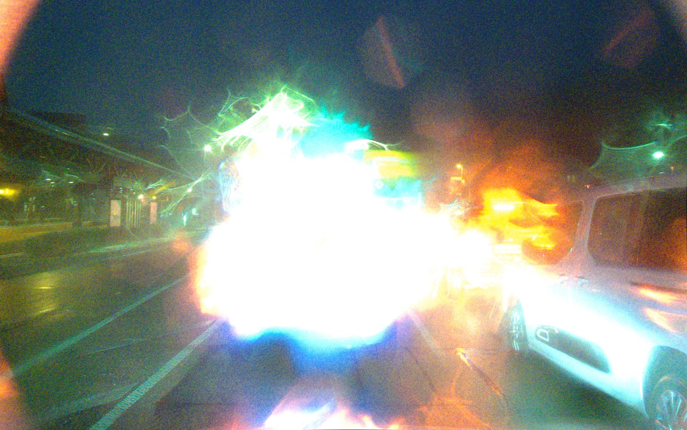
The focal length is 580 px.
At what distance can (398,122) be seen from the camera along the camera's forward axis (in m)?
49.6

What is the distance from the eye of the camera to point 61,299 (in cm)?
1012

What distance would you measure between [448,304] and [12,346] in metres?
6.58

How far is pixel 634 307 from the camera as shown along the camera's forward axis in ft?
12.6

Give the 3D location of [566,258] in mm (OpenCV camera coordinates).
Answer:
(1906, 391, 5069)

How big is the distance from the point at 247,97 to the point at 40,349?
17.9m

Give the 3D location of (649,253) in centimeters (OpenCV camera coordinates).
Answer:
(193, 26, 370)

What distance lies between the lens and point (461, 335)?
7.47 meters

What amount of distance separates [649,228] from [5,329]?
757cm

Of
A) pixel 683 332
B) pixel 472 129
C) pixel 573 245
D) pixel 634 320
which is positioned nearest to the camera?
pixel 683 332

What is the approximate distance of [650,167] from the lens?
3957 millimetres

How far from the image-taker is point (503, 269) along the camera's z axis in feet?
32.0

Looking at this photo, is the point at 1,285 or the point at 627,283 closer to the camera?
the point at 627,283

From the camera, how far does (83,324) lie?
7691mm

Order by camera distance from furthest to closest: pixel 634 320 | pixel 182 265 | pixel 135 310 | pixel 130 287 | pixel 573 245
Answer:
pixel 182 265
pixel 130 287
pixel 135 310
pixel 573 245
pixel 634 320

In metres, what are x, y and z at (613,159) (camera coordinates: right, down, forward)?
(2.01, -0.37, 4.39)

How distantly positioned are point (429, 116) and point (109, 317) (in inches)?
1699

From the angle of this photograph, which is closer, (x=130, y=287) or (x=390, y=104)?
(x=130, y=287)

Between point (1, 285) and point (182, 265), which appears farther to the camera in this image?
point (182, 265)

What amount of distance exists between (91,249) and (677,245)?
22.0 meters

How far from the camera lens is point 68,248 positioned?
2050 cm

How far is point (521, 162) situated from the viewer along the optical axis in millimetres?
37472

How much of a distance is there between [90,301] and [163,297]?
126cm
